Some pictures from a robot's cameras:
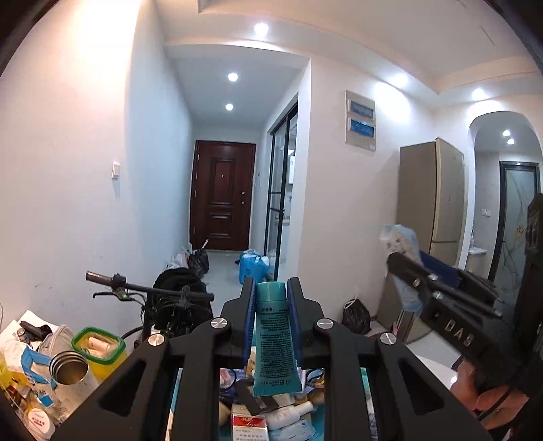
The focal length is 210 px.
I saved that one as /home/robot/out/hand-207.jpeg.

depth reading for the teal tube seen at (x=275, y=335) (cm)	10
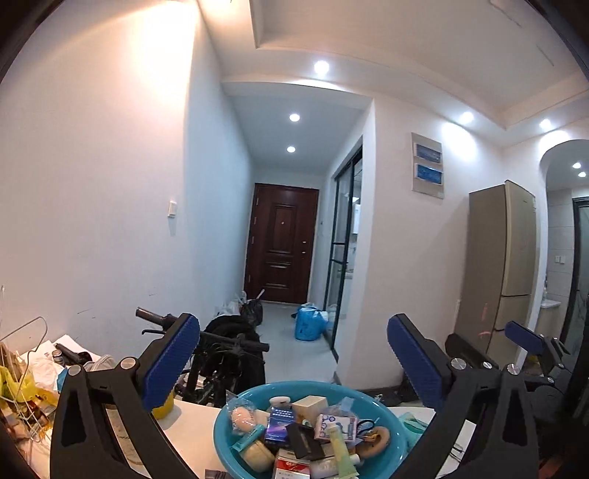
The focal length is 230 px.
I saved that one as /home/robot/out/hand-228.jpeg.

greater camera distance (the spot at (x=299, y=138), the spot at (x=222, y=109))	spot at (x=299, y=138)
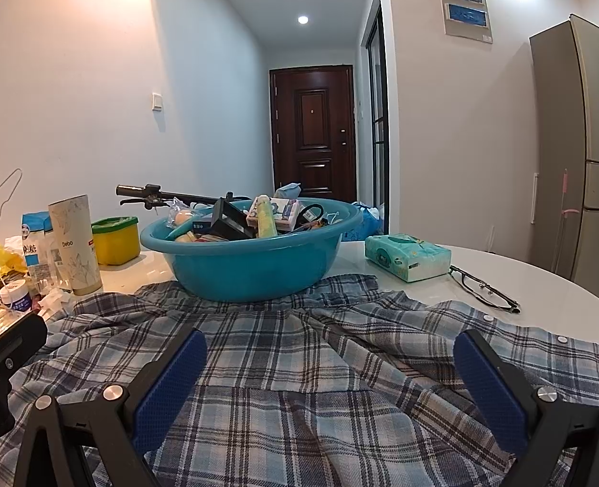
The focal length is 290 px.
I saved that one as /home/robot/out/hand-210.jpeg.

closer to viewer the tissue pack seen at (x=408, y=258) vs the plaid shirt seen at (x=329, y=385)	plaid shirt
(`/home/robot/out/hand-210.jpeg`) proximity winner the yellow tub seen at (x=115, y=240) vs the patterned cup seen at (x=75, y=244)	patterned cup
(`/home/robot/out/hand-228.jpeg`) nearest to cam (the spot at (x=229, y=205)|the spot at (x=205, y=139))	spot at (x=205, y=139)
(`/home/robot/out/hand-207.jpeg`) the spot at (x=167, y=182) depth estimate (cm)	214
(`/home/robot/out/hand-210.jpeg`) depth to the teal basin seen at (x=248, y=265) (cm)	33
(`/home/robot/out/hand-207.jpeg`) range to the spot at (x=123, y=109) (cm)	85
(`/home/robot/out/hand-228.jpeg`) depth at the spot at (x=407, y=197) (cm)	146
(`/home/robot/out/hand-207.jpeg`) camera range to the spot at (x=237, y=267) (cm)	325
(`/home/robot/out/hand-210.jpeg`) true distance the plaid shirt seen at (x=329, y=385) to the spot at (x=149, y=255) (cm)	53
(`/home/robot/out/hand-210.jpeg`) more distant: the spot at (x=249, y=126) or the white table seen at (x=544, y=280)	spot at (x=249, y=126)
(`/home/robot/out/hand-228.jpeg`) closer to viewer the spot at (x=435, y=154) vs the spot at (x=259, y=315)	spot at (x=435, y=154)
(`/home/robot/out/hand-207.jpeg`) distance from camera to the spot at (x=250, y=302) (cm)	10
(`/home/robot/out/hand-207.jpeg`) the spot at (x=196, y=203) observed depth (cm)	377
